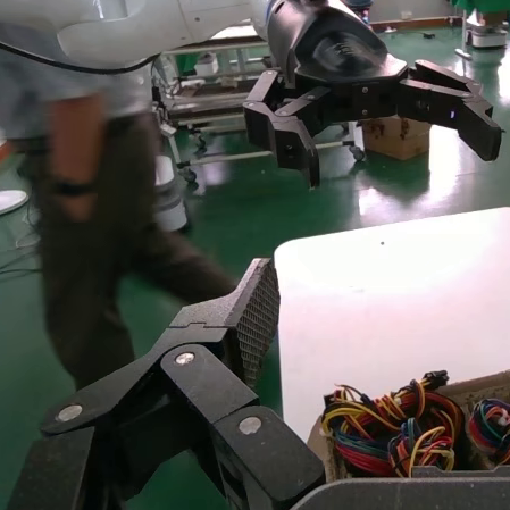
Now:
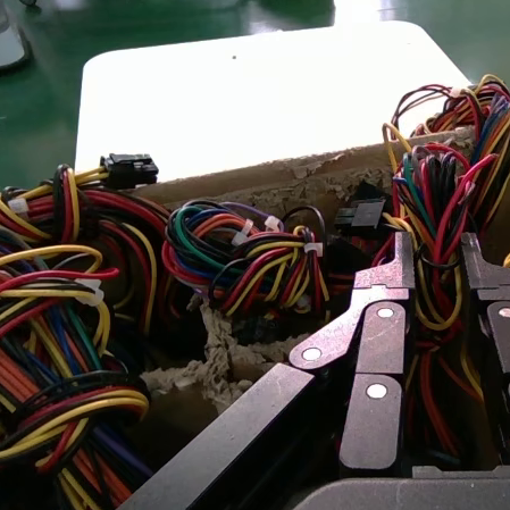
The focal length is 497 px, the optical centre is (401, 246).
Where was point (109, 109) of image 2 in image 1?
[298, 288]
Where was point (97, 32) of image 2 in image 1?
[239, 201]
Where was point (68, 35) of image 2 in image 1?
[216, 204]
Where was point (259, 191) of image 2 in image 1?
[498, 388]
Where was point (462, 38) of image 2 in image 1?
out of view
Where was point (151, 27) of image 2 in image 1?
[281, 196]
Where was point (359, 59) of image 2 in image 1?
[481, 242]
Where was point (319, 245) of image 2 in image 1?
out of view
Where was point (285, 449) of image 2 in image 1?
on the gripper
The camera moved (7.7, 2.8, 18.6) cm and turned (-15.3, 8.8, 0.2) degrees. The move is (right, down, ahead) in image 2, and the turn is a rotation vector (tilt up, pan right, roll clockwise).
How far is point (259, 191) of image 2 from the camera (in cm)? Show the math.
In image 1: (498, 388)
Lens distortion: small
Corrected for the turn = (498, 388) rotated by (15.3, -8.8, -0.2) degrees = (418, 250)
Shift in x = 418 − 259 = 159 px
Pixels from centre = 418 − 401 = 17 px
Depth = (focal length × move right − pixels from centre × move ahead) / shift = (497 × 7.7 − 17 × 18.6) / 159 = (3826.9 − 316.2) / 159 = 3510.7 / 159 = 22.1 cm
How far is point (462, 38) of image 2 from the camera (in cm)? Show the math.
In image 1: out of view, so can't triangulate
Depth by eye ≈ 232.9 cm
